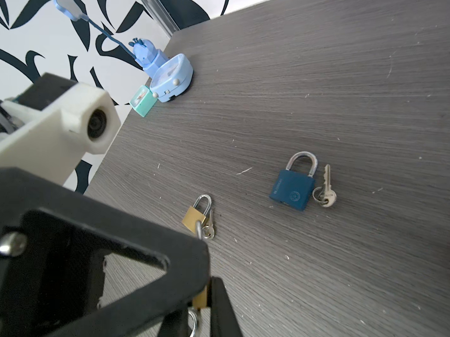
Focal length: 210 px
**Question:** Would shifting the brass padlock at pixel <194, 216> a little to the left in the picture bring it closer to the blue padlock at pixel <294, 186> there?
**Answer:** No

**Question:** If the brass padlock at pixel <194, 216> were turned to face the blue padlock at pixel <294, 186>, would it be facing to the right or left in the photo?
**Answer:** Right

